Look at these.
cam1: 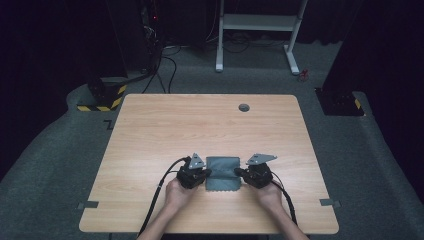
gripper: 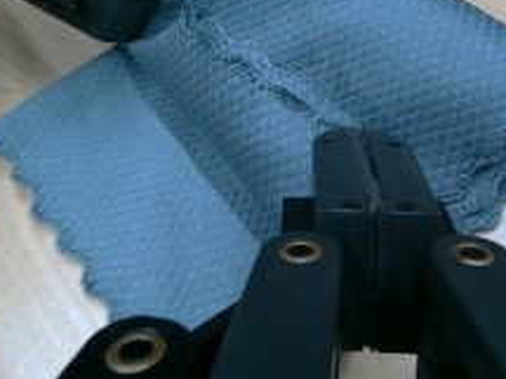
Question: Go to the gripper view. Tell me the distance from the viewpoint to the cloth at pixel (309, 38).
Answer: 12.6cm

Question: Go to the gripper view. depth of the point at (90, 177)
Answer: 14.0cm

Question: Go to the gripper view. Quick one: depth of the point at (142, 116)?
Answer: 14.8cm

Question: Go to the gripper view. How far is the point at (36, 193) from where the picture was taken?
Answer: 14.8cm

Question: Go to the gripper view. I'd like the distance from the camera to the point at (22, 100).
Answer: 17.6cm

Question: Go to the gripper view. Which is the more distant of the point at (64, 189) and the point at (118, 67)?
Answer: The point at (118, 67)

